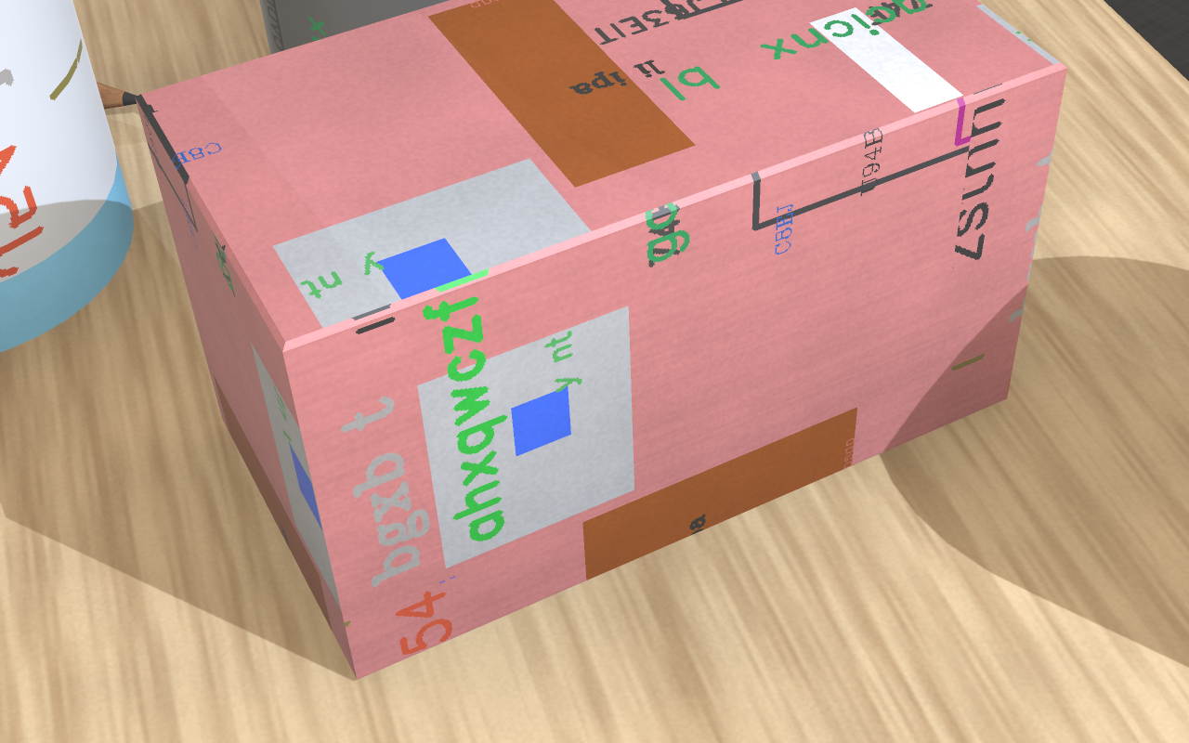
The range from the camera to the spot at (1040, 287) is 12.4 inches.
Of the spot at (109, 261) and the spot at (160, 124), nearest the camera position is the spot at (160, 124).
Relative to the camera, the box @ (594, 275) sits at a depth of 8.9 inches.
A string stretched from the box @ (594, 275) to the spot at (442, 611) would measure 2.4 inches.
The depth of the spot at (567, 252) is 8.7 inches.
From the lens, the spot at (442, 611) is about 10.1 inches away.
